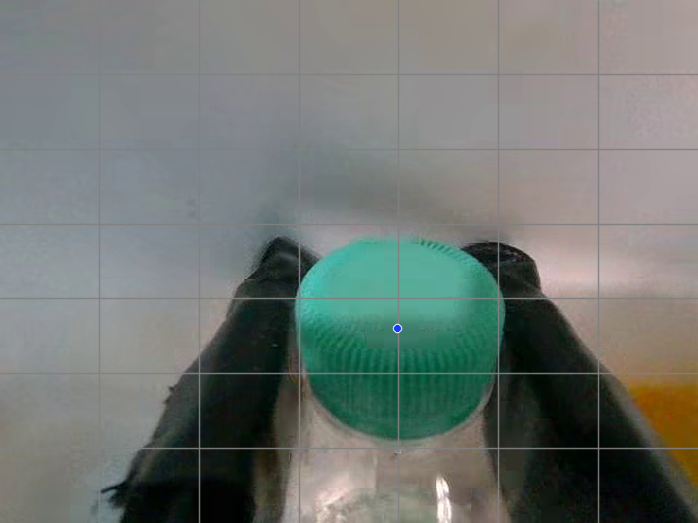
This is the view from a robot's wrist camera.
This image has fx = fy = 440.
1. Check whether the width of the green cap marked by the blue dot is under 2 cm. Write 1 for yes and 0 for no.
0
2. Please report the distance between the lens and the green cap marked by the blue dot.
6.4 cm
